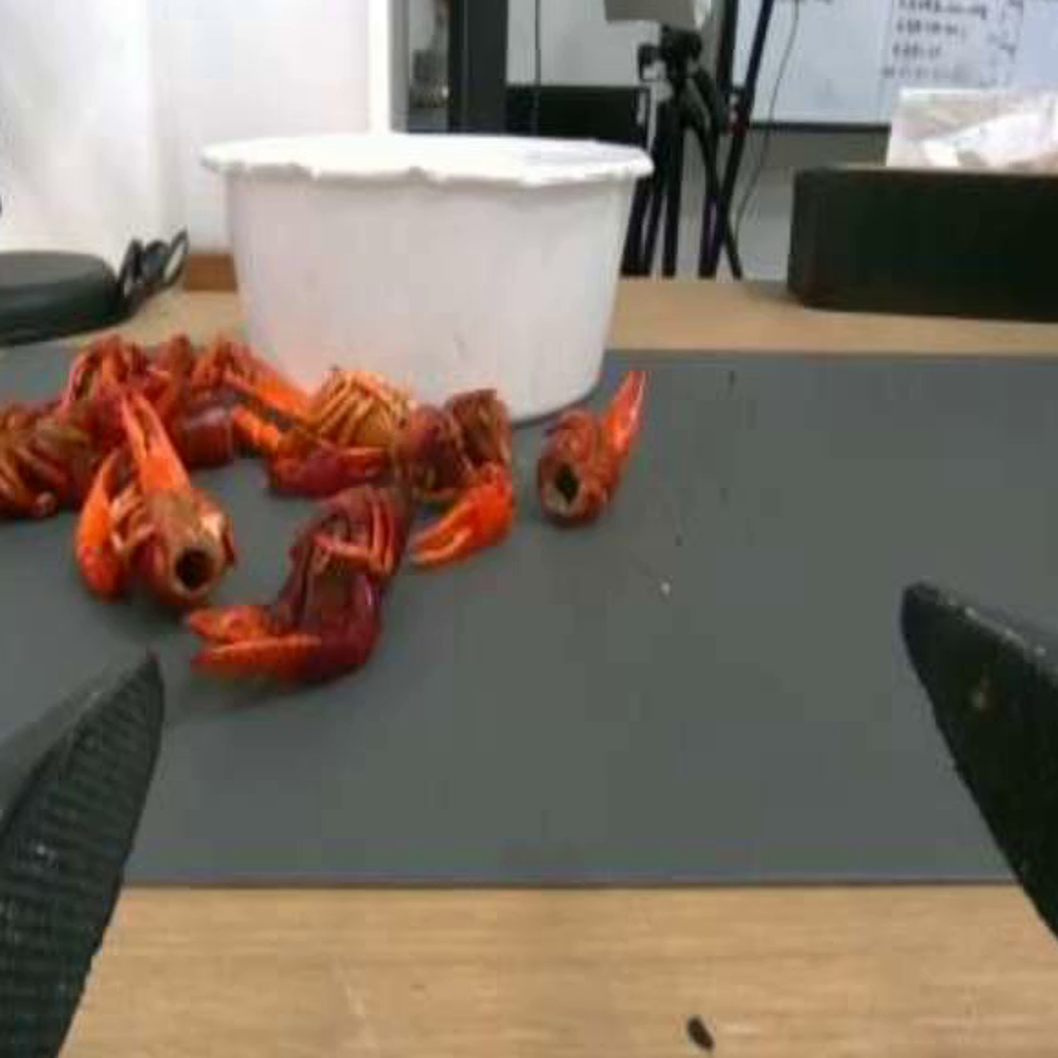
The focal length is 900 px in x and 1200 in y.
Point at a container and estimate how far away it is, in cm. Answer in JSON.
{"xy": [444, 265], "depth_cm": 37.7}
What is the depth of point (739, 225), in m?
2.566
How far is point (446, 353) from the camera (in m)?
0.391
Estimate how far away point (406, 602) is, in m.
0.281
